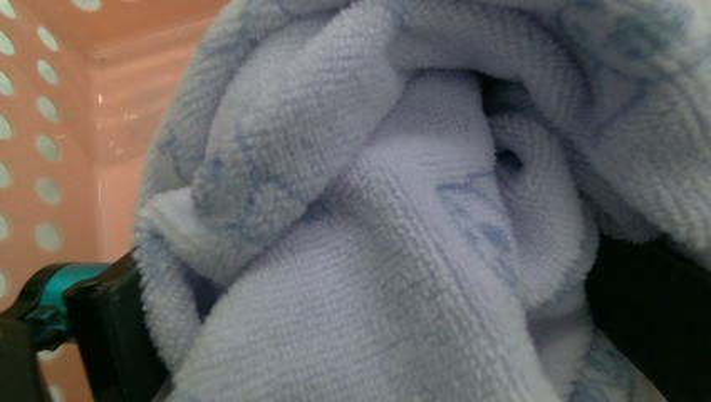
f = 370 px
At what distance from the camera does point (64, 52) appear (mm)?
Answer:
138
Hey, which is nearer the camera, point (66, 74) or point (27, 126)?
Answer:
point (27, 126)
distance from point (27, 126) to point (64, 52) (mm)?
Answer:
42
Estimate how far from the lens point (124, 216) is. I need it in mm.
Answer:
131
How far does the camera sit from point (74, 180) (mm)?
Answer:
126
